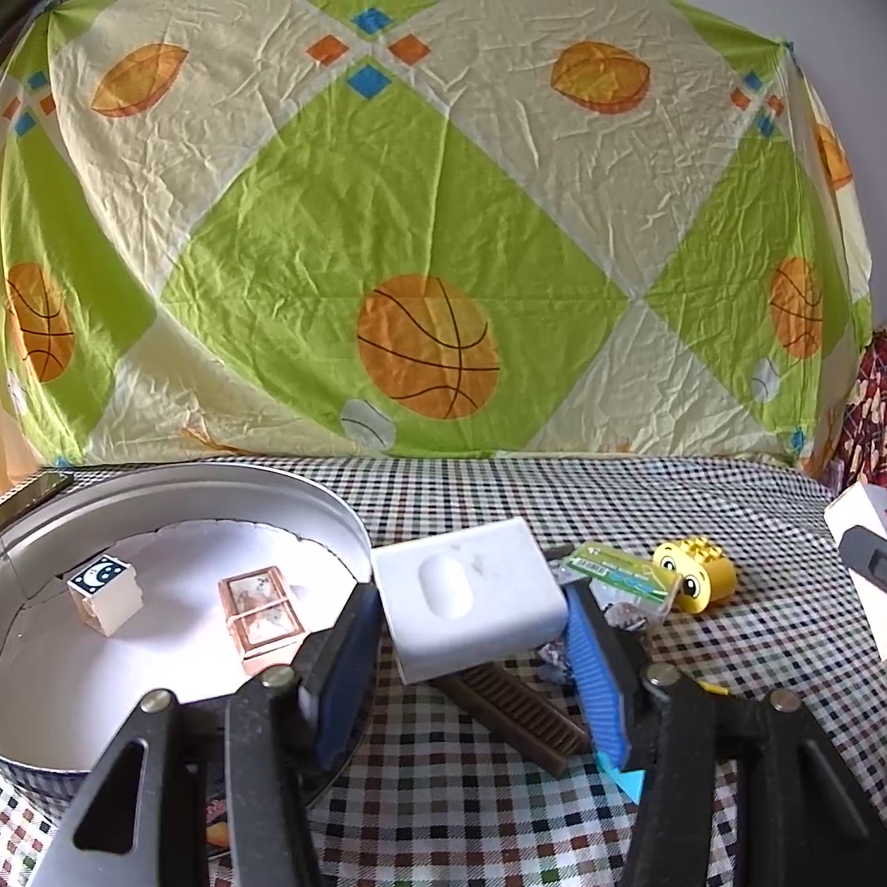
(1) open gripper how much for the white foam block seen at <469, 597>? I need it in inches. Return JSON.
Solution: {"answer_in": 1.8}
